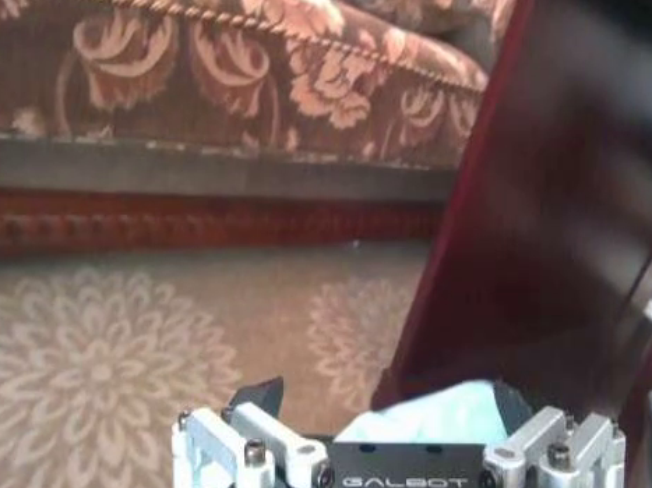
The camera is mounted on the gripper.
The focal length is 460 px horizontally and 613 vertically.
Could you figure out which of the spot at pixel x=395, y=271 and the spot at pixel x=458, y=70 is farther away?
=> the spot at pixel x=395, y=271
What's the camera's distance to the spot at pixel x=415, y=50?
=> 1.009 meters
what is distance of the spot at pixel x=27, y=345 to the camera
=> 0.771 meters
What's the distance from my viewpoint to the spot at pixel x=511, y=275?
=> 0.898 meters
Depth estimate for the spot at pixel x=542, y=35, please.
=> 0.647 meters
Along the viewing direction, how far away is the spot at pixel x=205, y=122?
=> 0.761 meters
